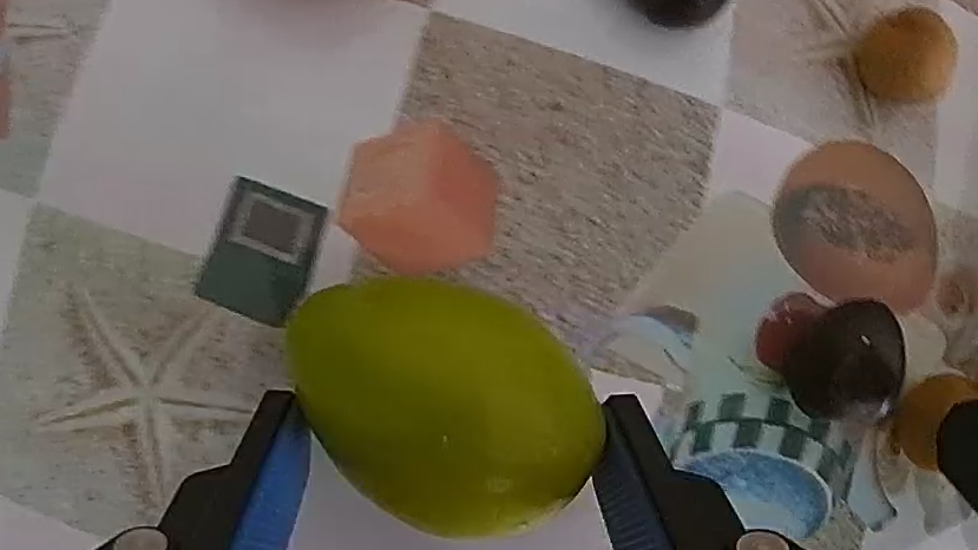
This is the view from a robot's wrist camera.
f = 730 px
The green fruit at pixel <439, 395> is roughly 1.5 inches across.
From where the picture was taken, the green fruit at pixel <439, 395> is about 4.1 inches away.
